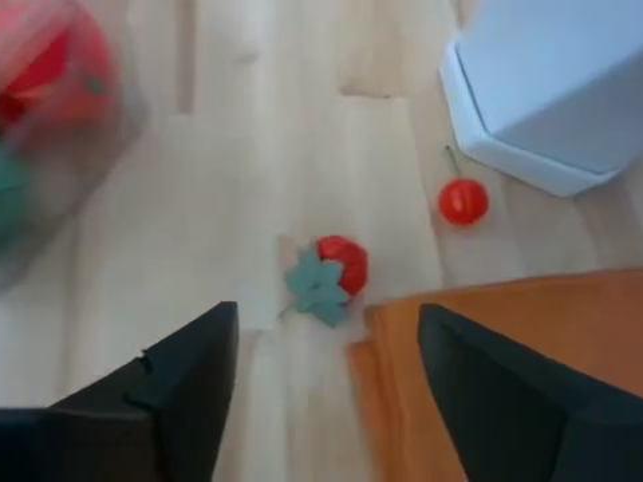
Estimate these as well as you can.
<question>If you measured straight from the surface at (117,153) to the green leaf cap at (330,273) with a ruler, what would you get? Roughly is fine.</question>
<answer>Best guess: 14 cm.</answer>
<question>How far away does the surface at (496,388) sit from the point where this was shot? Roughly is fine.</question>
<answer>Roughly 8 cm.</answer>
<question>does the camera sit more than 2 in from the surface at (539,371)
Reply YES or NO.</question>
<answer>YES</answer>
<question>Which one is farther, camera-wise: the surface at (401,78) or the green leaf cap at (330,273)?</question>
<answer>Looks like the surface at (401,78).</answer>
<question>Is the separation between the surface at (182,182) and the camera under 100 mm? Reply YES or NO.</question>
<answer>NO</answer>
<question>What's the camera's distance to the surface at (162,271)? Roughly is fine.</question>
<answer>About 21 cm.</answer>
